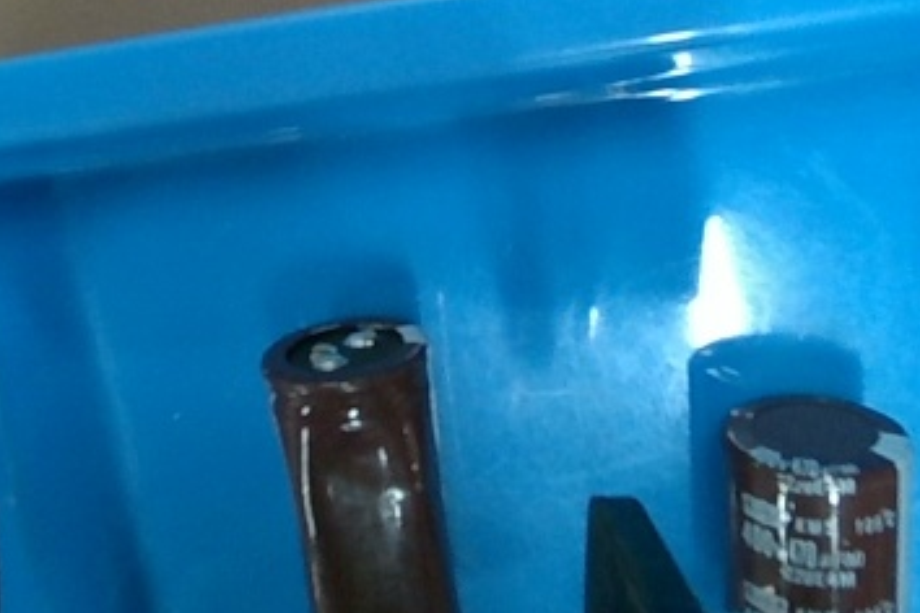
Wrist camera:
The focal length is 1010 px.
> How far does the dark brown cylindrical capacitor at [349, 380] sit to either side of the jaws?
0.010 m right, roughly.
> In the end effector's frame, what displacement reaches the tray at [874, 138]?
0.099 m right, 0.067 m up and 0.012 m forward.
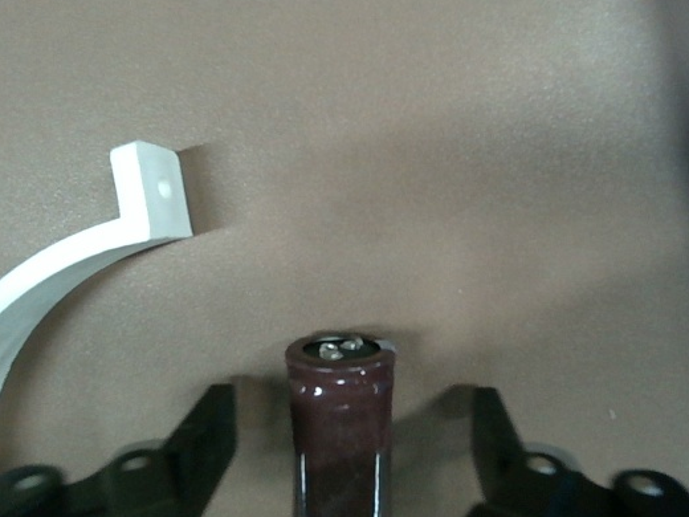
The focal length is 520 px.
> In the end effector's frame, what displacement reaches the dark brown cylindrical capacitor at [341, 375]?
0.001 m left, 0.028 m up and 0.032 m back.
